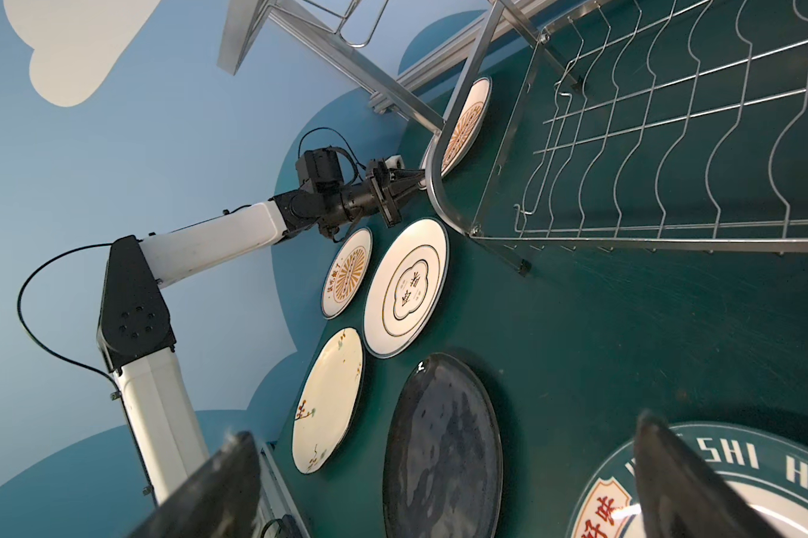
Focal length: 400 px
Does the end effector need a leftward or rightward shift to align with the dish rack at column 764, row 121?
Right

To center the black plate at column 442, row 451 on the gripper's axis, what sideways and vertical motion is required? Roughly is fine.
0.01 m to the right / 0.29 m down

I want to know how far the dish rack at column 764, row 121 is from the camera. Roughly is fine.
0.29 m

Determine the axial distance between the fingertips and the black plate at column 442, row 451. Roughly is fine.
0.21 m

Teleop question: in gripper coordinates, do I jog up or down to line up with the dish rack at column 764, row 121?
Up

